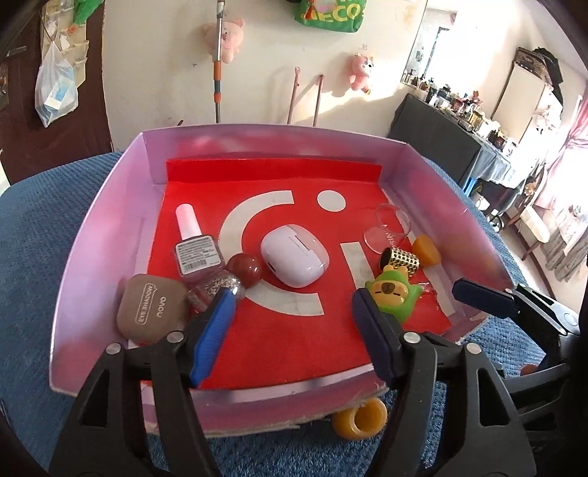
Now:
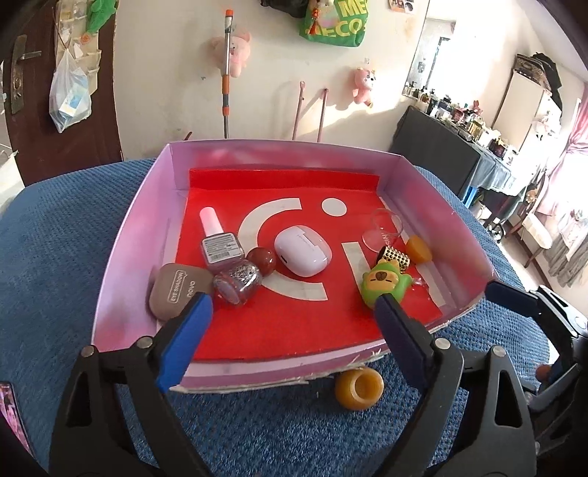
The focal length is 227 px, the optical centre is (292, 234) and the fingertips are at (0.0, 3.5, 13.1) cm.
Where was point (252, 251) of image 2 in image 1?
[233, 257]
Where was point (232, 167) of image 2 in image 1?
[215, 156]
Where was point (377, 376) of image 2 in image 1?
[379, 405]
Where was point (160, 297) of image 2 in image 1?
[127, 316]
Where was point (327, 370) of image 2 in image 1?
[324, 411]
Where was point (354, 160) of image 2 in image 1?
[354, 147]
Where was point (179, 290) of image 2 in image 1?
[148, 308]
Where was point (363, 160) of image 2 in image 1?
[364, 148]
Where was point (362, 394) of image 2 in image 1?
[362, 426]
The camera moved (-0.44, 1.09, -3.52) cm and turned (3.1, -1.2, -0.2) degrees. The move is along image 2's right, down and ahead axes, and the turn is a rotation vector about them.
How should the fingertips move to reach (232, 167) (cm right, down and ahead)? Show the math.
Match in image 1: (215, 156)
Lens distortion: too large to triangulate
Estimated depth: about 25.6 cm
Right of the camera: about -7.1 cm
Down from the camera: about -8.1 cm
From the fingertips = (right, down, depth) - fingertips = (-7.1, -8.1, 25.6) - (0.0, 3.5, 13.1) = (-7.1, -11.6, 12.5) cm
Between the fingers? no
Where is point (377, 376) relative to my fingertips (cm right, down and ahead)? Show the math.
Match in image 1: (379, 405)
Lens distortion: too large to triangulate
Estimated depth: about 13.4 cm
Right of the camera: about 6.2 cm
Down from the camera: about 10.4 cm
From the fingertips = (right, down, depth) - fingertips = (6.2, 10.4, 13.4) - (0.0, 3.5, 13.1) = (6.2, 6.9, 0.3) cm
Between the fingers? no
